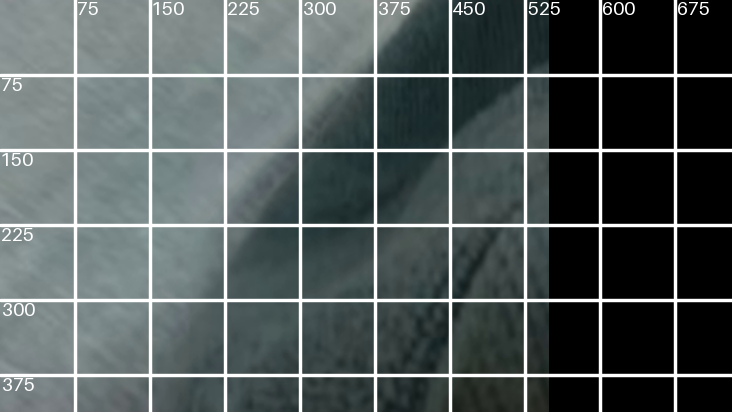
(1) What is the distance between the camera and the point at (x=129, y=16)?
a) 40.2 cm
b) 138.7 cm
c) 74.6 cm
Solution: a)
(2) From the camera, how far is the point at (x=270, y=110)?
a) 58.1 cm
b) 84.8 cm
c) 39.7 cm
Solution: c)
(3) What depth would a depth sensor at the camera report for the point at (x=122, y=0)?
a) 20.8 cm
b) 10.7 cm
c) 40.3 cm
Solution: c)
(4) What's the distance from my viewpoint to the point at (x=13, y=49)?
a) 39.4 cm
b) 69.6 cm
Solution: a)
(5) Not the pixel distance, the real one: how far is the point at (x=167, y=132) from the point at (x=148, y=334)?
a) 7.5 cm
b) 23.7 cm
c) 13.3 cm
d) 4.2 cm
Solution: a)
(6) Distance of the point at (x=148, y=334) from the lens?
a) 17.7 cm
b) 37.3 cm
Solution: b)
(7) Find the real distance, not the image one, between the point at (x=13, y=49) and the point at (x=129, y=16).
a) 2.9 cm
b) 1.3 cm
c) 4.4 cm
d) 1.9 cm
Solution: c)
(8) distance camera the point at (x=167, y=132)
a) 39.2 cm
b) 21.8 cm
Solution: a)
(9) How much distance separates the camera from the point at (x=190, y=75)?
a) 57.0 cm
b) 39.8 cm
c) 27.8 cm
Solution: b)
